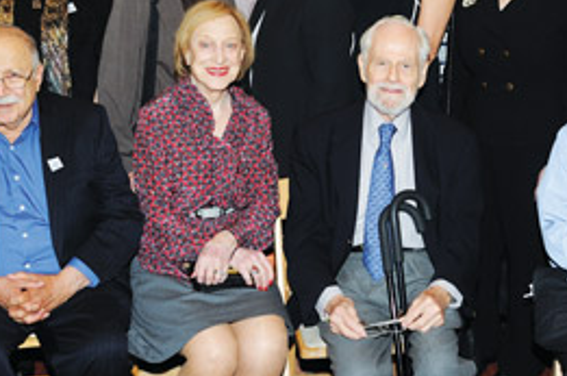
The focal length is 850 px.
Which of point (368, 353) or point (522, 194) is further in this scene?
point (522, 194)

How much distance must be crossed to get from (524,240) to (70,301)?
1.84 metres

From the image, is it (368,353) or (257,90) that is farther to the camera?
(257,90)

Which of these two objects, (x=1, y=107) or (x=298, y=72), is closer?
(x=1, y=107)

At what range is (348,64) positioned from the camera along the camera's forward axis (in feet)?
11.4

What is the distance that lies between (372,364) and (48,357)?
1108 millimetres

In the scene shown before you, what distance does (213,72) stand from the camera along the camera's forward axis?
3.06 m

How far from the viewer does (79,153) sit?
3.06 meters

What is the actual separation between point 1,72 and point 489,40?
1.88 metres

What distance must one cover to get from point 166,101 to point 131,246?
0.54 m

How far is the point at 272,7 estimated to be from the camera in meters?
3.50

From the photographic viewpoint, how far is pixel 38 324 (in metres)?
3.02

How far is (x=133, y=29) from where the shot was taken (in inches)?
137

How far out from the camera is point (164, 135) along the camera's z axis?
10.2 feet

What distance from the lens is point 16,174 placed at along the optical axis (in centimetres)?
301

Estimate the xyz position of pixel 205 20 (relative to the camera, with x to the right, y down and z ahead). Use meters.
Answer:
(-0.28, -0.61, 3.03)

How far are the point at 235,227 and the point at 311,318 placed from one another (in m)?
0.44

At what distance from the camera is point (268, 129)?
10.6ft

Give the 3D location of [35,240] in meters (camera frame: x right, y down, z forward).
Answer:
(-0.89, 0.18, 3.06)

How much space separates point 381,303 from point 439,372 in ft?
1.24

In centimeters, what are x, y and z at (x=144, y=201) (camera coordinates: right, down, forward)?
(-52, 5, 320)
